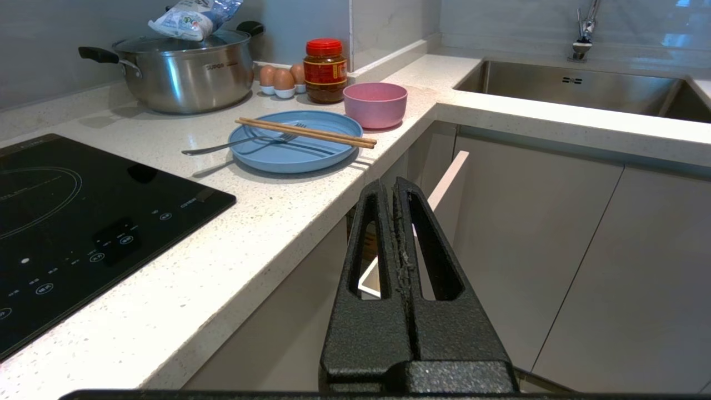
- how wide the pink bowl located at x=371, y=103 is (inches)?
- 4.1 in.
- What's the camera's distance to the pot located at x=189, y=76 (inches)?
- 24.9 in.
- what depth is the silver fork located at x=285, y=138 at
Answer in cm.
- 58.0 cm.
